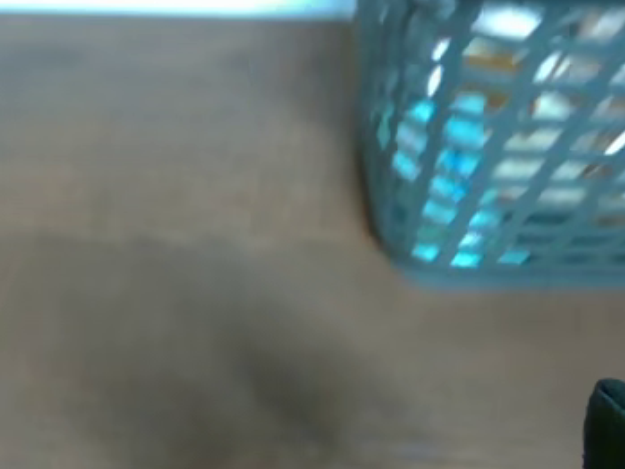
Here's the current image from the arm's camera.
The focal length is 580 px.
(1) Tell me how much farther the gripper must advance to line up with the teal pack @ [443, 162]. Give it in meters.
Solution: 0.236 meters
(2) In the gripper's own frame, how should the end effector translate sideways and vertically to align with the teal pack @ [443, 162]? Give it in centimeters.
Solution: right: 10.4 centimeters, down: 4.5 centimeters
